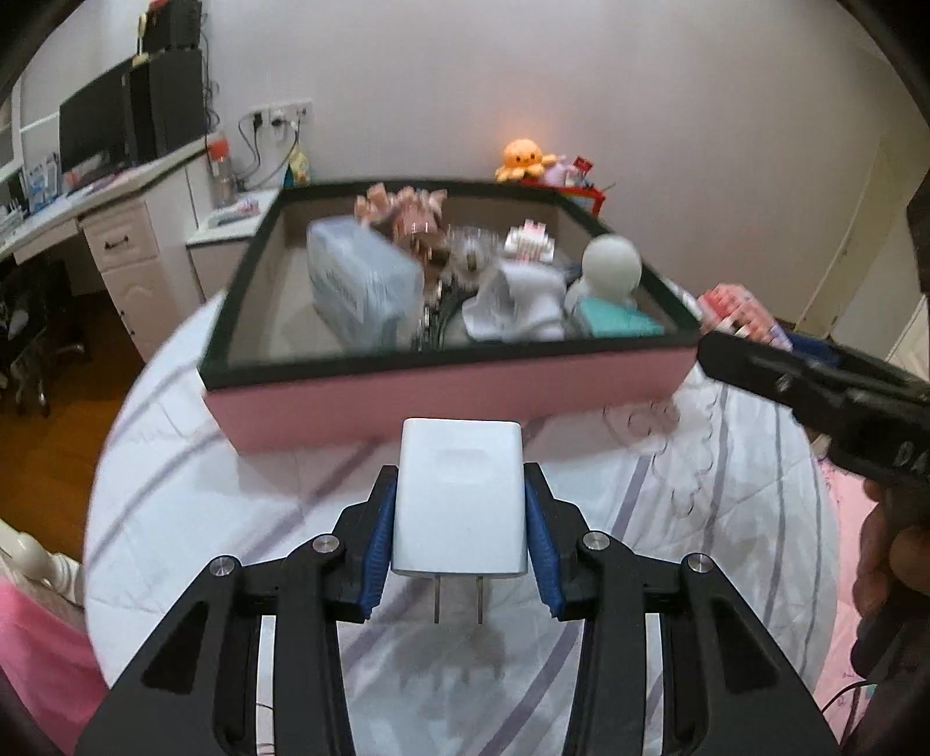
I'd like to know the width of the white square charger block. Measure in cm.
3.8 cm
how far the pink box at pixel 282,387 from the white square charger block at pixel 460,513
Measure in cm.
8.6 cm
What's farther from the viewpoint: the white square charger block or the pink box?
the pink box
